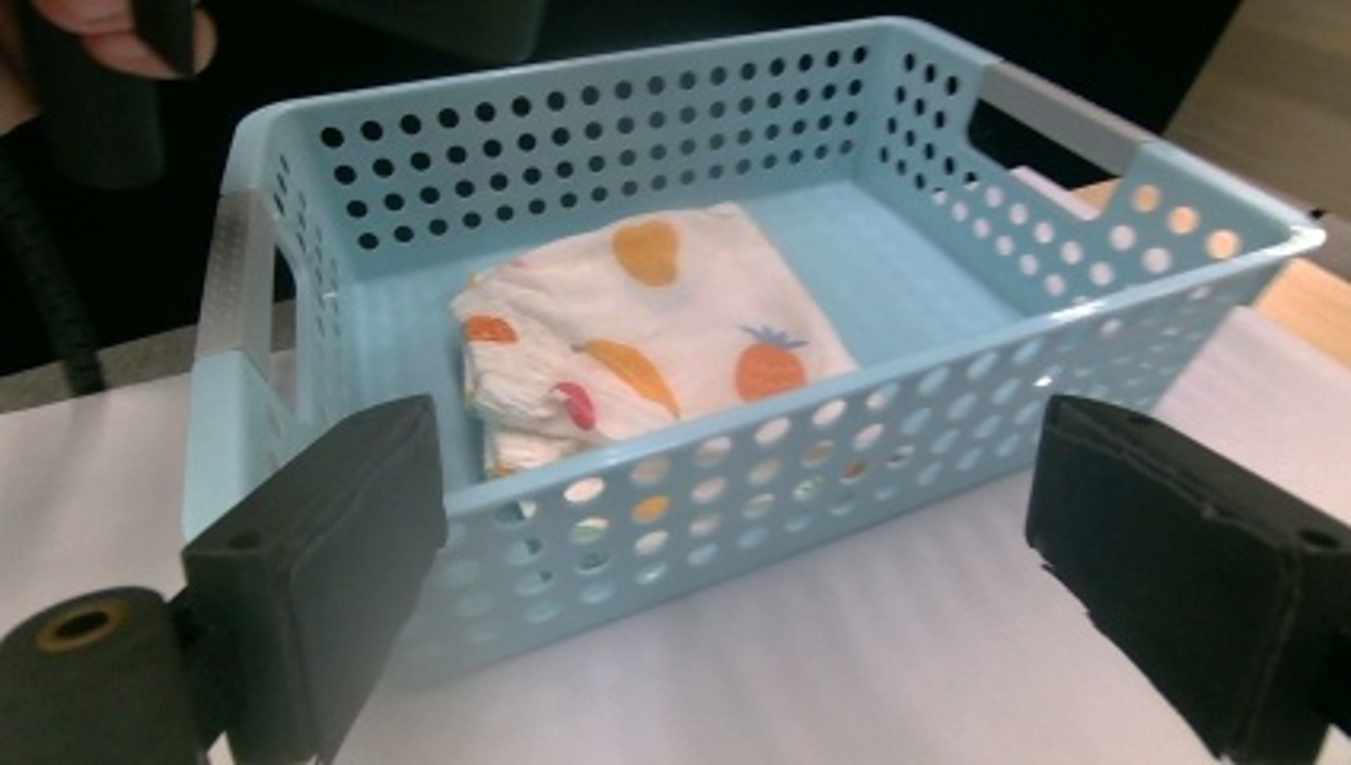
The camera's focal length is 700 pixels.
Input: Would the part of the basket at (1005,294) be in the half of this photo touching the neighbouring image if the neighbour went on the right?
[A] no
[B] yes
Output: B
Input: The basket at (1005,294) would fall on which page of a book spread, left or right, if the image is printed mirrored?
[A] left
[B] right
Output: A
